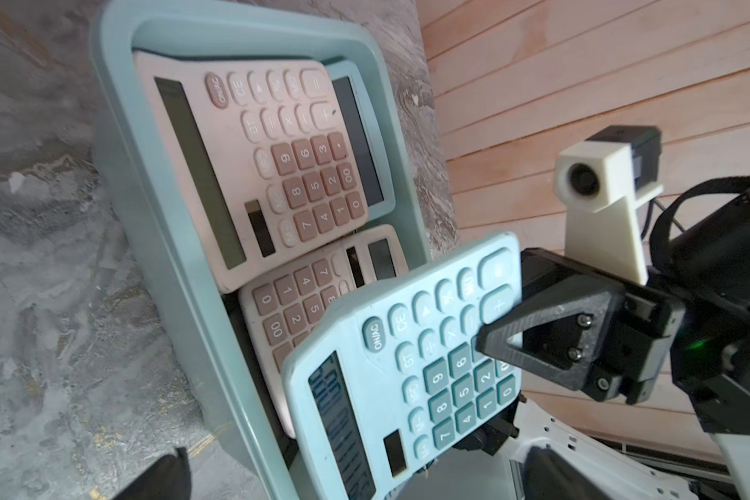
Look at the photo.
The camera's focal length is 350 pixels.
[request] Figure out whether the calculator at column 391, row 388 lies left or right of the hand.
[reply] right
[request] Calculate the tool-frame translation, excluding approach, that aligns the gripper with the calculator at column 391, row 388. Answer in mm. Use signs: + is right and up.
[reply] 17, -43
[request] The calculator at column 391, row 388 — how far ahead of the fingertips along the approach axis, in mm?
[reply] 68
